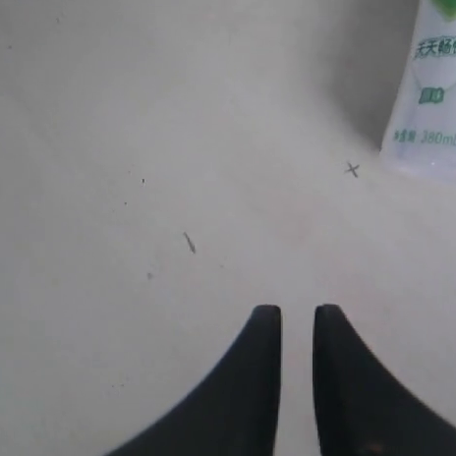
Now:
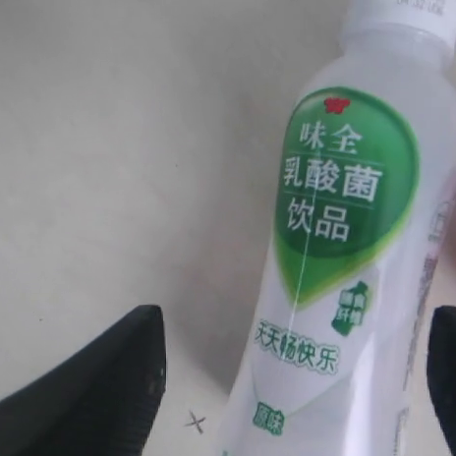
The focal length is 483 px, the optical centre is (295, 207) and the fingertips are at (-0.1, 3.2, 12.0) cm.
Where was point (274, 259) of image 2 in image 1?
out of view
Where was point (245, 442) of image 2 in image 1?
[414, 116]
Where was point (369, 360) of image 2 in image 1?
out of view
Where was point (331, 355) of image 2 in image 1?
out of view
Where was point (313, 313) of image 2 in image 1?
out of view
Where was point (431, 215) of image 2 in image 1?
out of view
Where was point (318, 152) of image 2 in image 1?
out of view
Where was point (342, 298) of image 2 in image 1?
out of view
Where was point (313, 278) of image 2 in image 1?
out of view
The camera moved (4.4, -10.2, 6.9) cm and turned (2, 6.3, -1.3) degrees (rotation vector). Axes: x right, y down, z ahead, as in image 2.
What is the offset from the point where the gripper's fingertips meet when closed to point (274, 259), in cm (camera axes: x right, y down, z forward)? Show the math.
In image 1: out of view, so can't triangulate
Depth by eye ≈ 15.7 cm
Right of the camera = (x - centre x) * depth / focal length = (274 - 295) * 15.7 / 483 = -0.7 cm
Down from the camera = (y - centre y) * depth / focal length = (259 - 207) * 15.7 / 483 = 1.7 cm
Offset = (right, down, depth) - fingertips = (-0.7, 1.7, 15.7) - (-0.1, 3.2, 12.0) = (-0.6, -1.5, 3.7) cm
Between the fingers? no
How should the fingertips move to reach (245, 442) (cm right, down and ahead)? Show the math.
In image 1: (414, 116)
Lens distortion: small
With the camera's turn undone = (414, 116) rotated by (-2, -6.3, 1.3) degrees = (360, 137)
Parallax in y = 137 - 442 = -305 px
Pixels from centre = 137 - 207 = -70 px
Depth = (focal length * move down - pixels from centre * move ahead) / parallax = (483 * (-10.2) - (-70) * 6.9) / (-305) = (-4926.6 - (-483)) / (-305) = -4443.6 / (-305) = 14.6 cm
Right of the camera = (x - centre x) * depth / focal length = (245 - 295) * 14.6 / 483 = -1.5 cm
Down from the camera = (y - centre y) * depth / focal length = (442 - 207) * 14.6 / 483 = 7.1 cm
Offset = (right, down, depth) - fingertips = (-1.5, 7.1, 14.6) - (-0.1, 3.2, 12.0) = (-1.4, 3.9, 2.6) cm
Between the fingers? no
